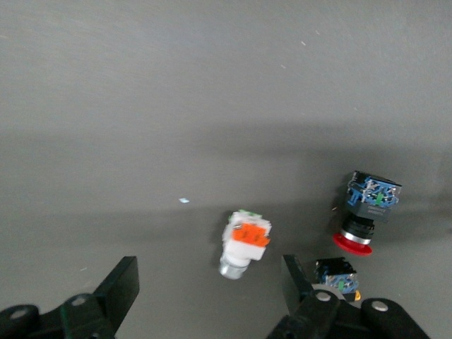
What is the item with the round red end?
It looks like a push button with a red cap and a dark, boxy body with blue parts.
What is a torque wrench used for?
It is used to tighten a bolt or nut to a chosen torque.
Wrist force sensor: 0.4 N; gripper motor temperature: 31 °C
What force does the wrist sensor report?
0.4 N
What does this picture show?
A plain grey surface with a few small, blocky electrical-looking parts on it, seen from above with black gripper fingers at the bottom edge.
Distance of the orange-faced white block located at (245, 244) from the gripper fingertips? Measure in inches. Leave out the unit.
4
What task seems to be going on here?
The gripper seems to be about to pick up or sort small parts lying on a grey surface.
